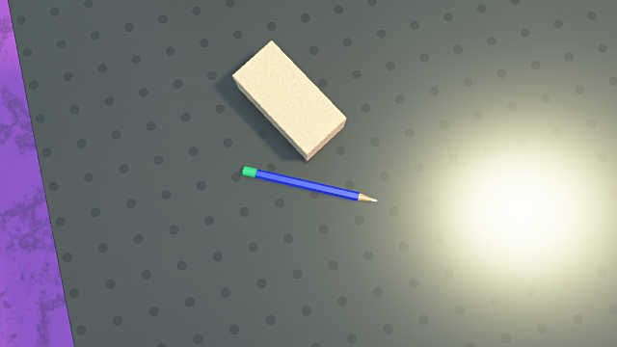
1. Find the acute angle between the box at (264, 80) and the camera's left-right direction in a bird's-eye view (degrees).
47
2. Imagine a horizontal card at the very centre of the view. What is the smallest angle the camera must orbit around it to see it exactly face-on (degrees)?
6
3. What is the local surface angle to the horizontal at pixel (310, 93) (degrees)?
0
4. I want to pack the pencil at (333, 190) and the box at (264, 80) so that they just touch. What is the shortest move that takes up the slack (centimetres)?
2
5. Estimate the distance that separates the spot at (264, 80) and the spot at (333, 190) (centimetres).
12
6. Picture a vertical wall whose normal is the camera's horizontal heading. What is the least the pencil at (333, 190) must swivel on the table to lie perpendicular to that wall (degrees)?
74
